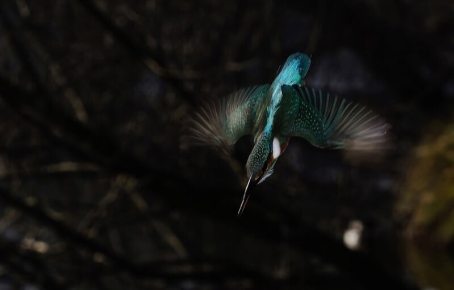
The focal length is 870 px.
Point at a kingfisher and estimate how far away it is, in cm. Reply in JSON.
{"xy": [286, 122], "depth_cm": 82.6}
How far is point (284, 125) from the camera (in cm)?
82.6
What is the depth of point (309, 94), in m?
0.828
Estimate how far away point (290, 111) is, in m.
0.829
